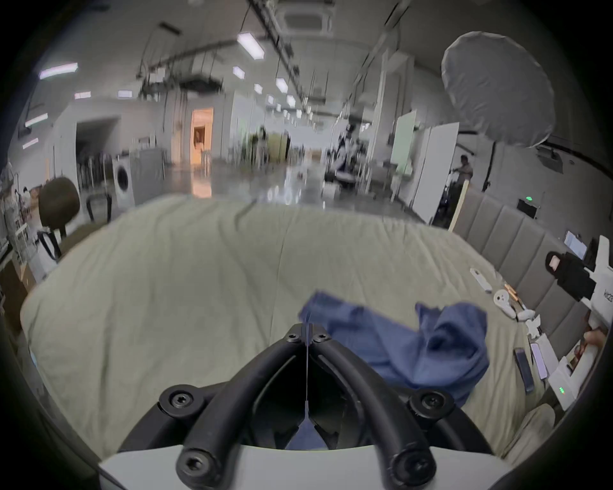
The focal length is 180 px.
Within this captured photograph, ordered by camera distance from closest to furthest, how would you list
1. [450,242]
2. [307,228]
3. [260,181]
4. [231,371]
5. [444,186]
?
[231,371]
[307,228]
[450,242]
[444,186]
[260,181]

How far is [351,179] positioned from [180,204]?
362.4 centimetres

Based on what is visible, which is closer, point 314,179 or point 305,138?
point 314,179

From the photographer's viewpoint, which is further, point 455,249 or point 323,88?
point 323,88

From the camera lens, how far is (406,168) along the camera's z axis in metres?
3.168

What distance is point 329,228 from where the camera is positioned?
2.437ft

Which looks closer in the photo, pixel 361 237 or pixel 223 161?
pixel 361 237

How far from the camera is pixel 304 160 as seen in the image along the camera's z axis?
656.2 centimetres

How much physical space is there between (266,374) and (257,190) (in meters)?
3.395

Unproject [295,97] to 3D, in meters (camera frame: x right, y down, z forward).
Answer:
(-0.456, -5.959, 5.713)

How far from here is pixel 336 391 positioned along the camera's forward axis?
0.065 metres

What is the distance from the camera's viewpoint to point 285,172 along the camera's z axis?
4985mm

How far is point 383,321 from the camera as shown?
0.350 metres

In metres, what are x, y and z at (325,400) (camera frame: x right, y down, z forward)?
(0.010, 0.080, 0.071)

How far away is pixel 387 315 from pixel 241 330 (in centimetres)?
31.1

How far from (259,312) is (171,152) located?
7.829 metres

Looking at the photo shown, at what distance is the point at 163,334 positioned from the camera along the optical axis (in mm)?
239

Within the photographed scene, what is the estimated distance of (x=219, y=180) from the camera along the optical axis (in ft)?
12.181

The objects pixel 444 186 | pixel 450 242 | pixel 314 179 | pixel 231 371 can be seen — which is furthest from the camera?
pixel 314 179

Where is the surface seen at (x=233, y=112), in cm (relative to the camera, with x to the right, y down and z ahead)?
(-271.3, -493.3, 516.9)

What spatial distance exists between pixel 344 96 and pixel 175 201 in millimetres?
7738

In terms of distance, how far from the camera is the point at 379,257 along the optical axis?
0.590m

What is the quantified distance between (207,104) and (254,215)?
25.067 feet
